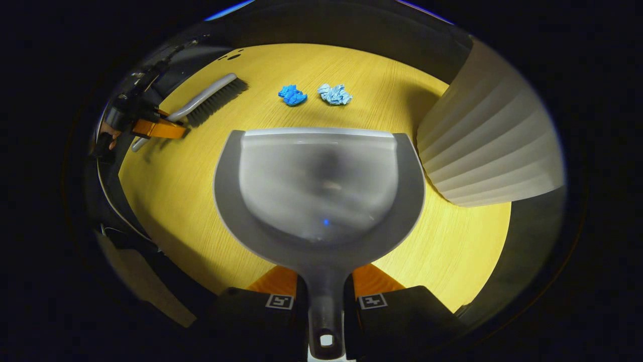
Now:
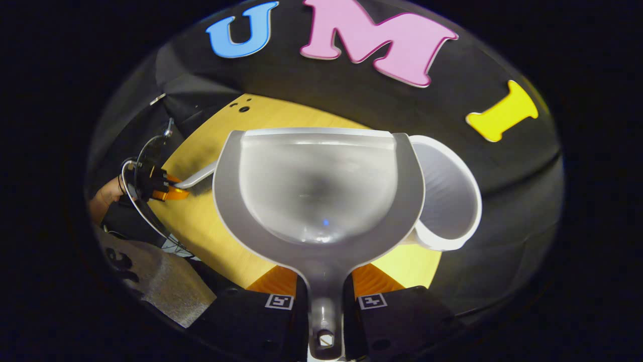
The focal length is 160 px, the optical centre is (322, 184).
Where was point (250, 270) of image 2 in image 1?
hidden
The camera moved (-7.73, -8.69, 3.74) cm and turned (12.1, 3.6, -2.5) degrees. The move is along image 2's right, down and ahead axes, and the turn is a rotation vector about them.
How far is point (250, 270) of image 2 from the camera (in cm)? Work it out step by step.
Same point in image 1: hidden, so can't triangulate
Depth ~ 32.9 cm
